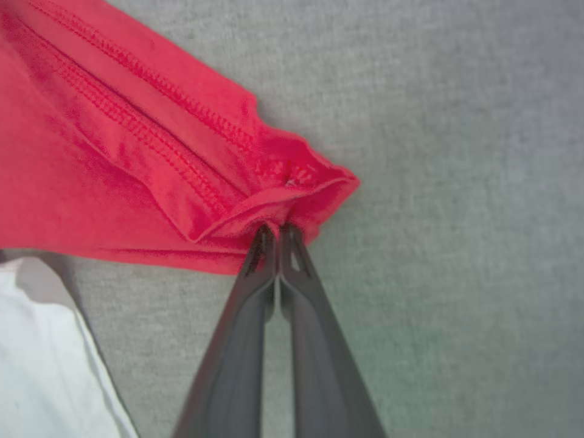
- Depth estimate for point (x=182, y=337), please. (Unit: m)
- approx. 0.114 metres
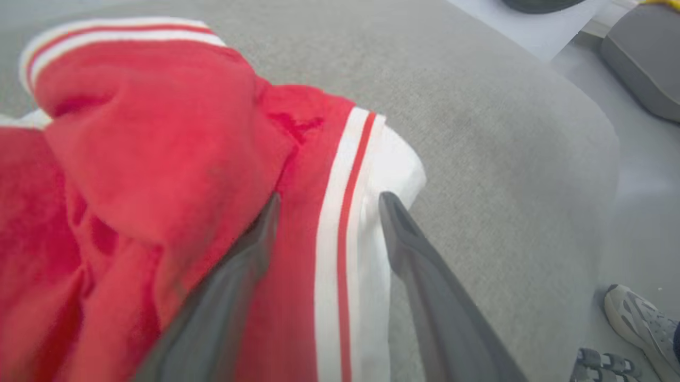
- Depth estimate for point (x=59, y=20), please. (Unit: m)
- approx. 0.195 metres
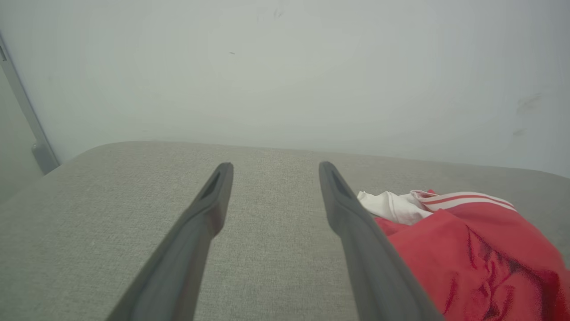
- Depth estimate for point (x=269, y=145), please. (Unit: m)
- approx. 0.665 metres
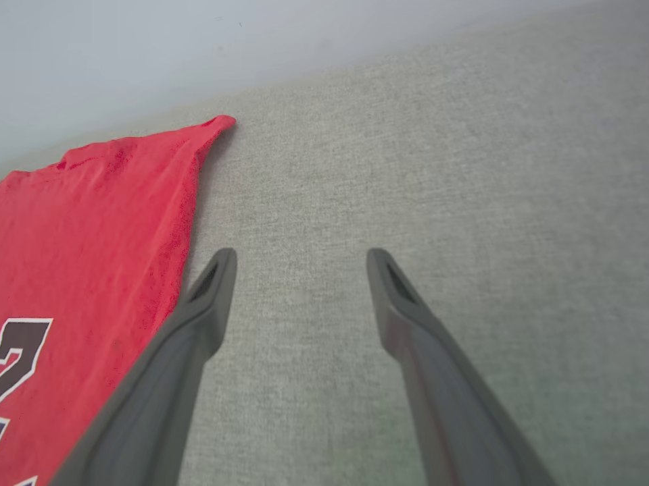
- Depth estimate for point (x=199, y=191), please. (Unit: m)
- approx. 0.212 metres
